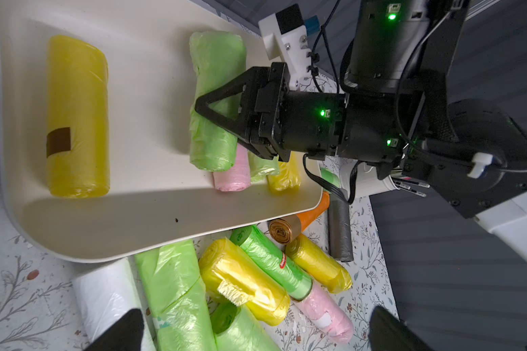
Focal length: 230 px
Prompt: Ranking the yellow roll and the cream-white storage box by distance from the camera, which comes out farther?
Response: the cream-white storage box

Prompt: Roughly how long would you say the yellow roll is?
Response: 13.3 cm

